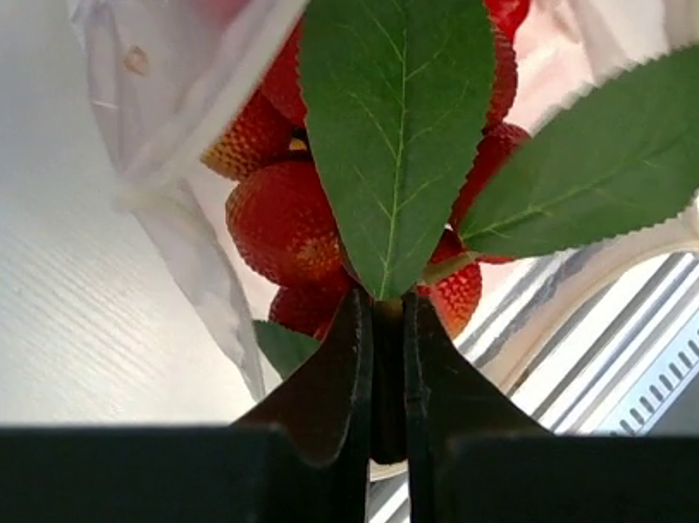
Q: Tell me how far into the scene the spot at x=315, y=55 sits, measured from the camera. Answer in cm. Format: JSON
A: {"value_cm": 12.2}
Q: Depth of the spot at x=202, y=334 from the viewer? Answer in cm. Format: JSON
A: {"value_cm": 37.2}
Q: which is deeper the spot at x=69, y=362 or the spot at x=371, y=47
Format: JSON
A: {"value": "spot at x=69, y=362"}
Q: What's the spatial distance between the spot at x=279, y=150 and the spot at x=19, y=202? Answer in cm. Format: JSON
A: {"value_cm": 20.1}
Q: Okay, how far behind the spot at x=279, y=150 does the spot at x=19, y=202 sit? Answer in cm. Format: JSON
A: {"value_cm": 14.6}
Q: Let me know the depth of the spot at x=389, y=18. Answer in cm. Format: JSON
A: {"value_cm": 12.1}
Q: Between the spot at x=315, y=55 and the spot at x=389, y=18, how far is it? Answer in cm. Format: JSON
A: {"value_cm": 1.5}
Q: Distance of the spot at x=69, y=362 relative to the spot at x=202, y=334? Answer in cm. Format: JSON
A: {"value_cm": 6.6}
